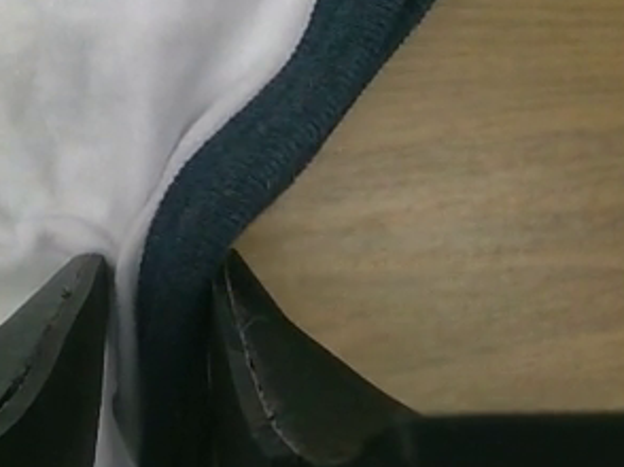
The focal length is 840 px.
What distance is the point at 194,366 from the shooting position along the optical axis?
0.478 feet

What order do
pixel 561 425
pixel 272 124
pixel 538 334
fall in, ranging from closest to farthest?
pixel 561 425 < pixel 272 124 < pixel 538 334

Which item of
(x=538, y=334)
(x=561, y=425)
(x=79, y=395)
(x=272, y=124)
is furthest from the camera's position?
(x=538, y=334)

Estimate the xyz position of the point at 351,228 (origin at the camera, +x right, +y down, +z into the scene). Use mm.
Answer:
(7, -1, 158)

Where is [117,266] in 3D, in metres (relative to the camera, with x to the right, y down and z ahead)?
(-0.035, 0.006, 0.149)

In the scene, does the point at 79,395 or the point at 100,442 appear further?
the point at 100,442

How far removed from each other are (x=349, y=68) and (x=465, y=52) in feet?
0.091

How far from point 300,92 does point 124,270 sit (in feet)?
0.146

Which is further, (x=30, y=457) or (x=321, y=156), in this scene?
(x=321, y=156)

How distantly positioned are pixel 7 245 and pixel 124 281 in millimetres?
22

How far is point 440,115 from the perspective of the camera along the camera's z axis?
0.160 meters

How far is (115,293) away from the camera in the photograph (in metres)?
0.149

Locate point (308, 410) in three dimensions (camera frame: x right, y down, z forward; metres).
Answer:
(-0.001, 0.016, 0.081)

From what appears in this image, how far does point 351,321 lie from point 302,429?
0.278 ft

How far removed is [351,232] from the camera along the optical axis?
0.158 m

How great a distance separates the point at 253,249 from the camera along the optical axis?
6.14 inches

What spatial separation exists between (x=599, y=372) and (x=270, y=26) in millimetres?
88

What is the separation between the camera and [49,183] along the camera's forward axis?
147 mm

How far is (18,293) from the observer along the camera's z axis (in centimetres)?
14.7

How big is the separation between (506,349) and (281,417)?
0.303 ft

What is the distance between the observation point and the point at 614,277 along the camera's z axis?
16.6 cm

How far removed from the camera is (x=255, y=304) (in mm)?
115

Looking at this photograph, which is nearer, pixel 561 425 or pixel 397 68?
pixel 561 425
